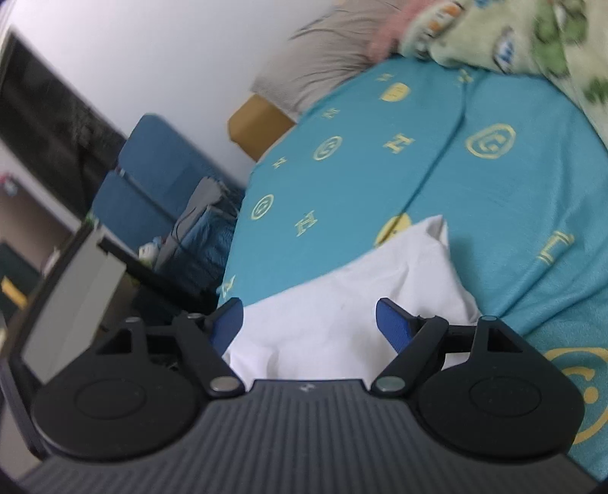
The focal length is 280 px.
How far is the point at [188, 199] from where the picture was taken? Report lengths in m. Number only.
1.306
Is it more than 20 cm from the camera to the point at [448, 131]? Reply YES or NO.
YES
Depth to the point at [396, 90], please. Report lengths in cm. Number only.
55.8
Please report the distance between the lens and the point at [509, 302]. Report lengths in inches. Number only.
6.4
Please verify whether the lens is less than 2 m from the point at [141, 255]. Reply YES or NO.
YES
